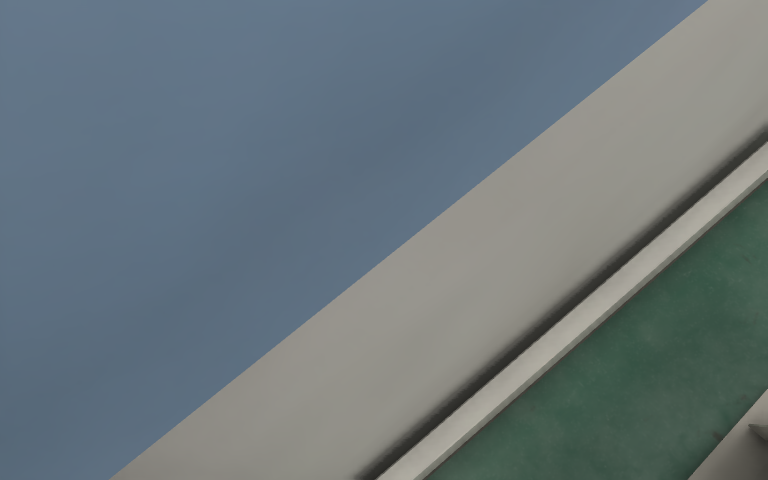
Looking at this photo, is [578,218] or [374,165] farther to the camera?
[578,218]

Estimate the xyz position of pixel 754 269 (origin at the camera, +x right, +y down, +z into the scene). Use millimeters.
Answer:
(504, 40, 908)

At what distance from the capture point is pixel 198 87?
180 millimetres

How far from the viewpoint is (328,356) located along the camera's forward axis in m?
0.489

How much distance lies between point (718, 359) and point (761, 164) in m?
0.277

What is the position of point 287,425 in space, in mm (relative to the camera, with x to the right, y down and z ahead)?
(-78, 149, 537)

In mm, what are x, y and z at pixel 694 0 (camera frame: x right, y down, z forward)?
(167, -129, 359)

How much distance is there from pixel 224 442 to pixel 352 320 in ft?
0.417

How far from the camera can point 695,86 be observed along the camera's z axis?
0.604 metres

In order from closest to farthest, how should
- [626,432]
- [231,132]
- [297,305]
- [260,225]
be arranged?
[231,132]
[260,225]
[297,305]
[626,432]

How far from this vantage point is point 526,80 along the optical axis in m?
0.299

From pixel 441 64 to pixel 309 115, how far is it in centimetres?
5.9

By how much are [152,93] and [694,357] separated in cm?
86.2

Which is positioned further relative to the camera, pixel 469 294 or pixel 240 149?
pixel 469 294

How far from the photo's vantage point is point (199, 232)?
0.736 feet

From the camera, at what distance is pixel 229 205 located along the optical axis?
0.225m

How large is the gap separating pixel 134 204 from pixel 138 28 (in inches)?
2.27

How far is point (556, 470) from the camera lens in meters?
0.840

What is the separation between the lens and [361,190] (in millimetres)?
274

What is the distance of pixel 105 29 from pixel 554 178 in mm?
432

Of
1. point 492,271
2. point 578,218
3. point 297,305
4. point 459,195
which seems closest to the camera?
point 297,305

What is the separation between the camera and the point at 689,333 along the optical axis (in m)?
0.886

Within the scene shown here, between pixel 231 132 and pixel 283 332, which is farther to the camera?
pixel 283 332
